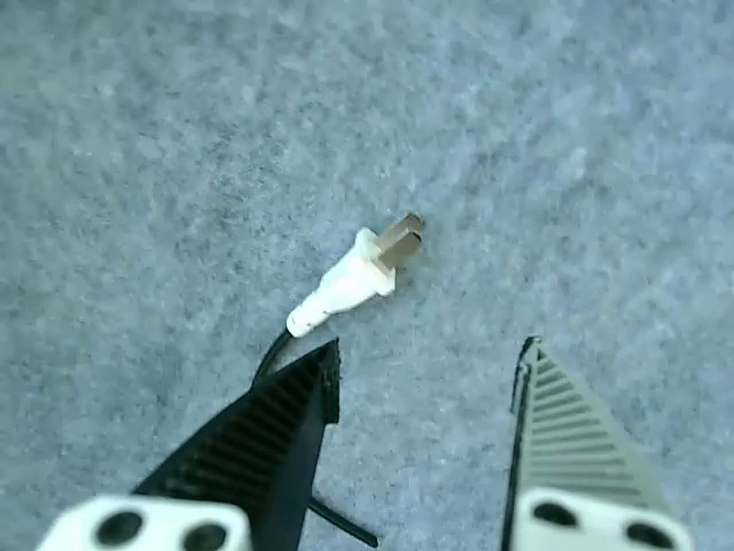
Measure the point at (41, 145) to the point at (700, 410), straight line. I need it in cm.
Approximately 23.9 centimeters.
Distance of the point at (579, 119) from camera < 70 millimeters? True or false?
False.
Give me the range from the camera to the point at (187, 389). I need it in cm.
Approximately 18.2 centimeters.
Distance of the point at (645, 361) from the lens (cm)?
Approximately 18.5 centimeters.
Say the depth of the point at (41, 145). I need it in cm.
Approximately 14.6 centimeters.
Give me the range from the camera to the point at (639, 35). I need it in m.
Approximately 0.140 meters.
